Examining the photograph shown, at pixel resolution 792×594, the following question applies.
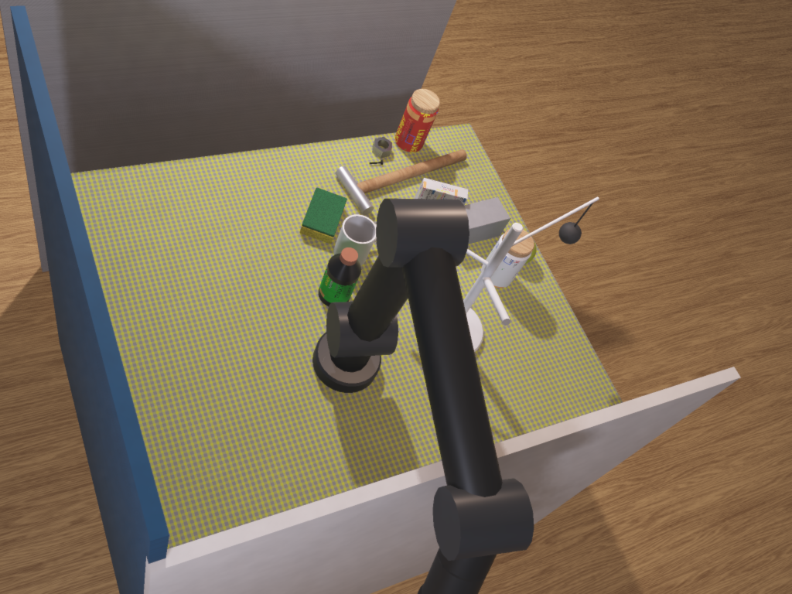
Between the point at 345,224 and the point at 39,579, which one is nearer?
the point at 345,224

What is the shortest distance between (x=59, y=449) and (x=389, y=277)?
115.5 centimetres

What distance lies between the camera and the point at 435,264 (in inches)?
40.98

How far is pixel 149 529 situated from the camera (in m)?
0.861

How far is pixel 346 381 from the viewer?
1403mm

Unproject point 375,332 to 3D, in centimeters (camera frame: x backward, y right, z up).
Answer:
(-128.5, -3.2, -5.6)

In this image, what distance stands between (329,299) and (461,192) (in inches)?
14.32

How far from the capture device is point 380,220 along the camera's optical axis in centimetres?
108.9

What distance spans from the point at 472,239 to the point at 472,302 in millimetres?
250

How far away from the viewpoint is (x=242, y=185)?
5.272 feet

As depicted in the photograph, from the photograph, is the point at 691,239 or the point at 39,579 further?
the point at 691,239

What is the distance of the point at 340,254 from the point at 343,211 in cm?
23.7

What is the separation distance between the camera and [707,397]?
1.362 metres

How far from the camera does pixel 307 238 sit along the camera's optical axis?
158.2 centimetres

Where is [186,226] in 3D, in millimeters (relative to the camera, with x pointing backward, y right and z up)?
(-1522, -392, 132)

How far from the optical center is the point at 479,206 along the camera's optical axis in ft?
5.450

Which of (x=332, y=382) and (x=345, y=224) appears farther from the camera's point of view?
(x=345, y=224)
